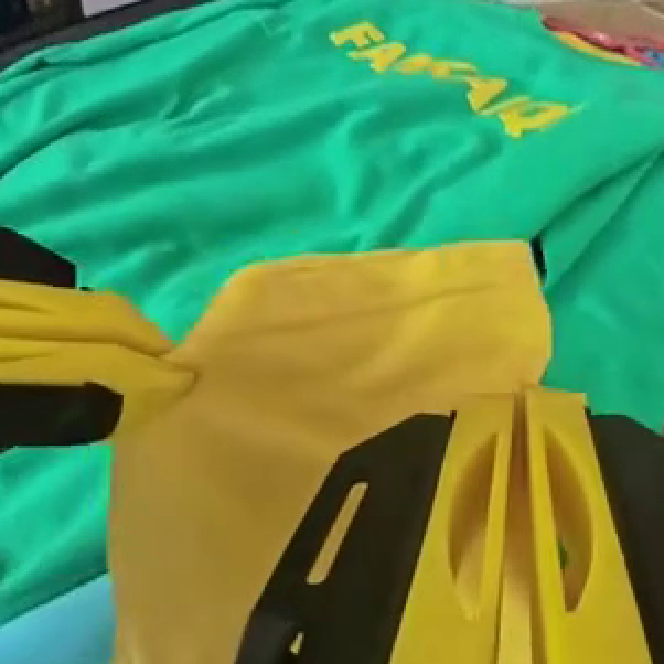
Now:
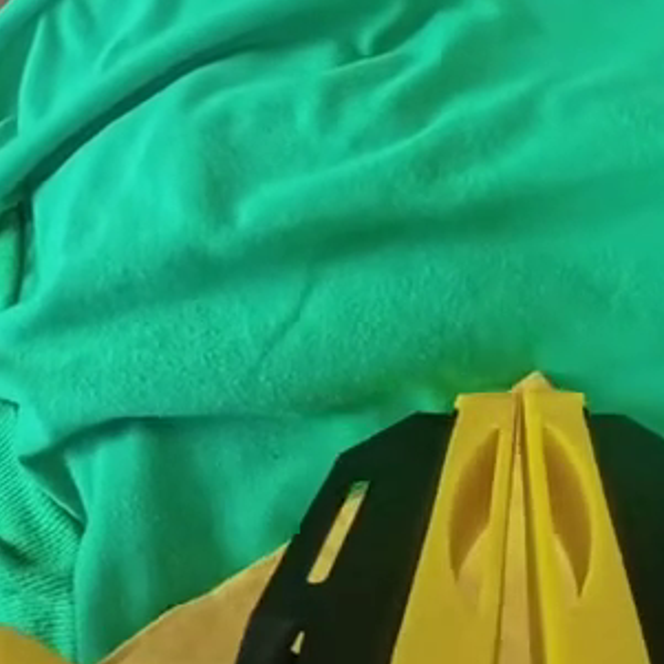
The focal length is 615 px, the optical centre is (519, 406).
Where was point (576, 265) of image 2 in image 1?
[254, 176]
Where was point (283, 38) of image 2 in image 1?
[118, 119]
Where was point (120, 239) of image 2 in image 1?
[29, 189]
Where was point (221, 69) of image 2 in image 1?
[82, 132]
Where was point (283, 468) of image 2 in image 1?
[103, 274]
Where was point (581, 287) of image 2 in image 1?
[257, 184]
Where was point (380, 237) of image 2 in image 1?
[156, 173]
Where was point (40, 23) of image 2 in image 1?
out of view
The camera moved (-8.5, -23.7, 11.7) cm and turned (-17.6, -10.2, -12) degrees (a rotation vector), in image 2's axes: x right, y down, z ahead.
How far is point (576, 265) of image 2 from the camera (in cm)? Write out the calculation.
Same point in image 1: (254, 176)
Lens distortion: too large to triangulate
Depth by eye ≈ 20.6 cm
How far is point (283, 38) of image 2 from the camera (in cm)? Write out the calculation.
Same point in image 1: (118, 119)
Lens distortion: too large to triangulate
Depth by eye ≈ 22.5 cm
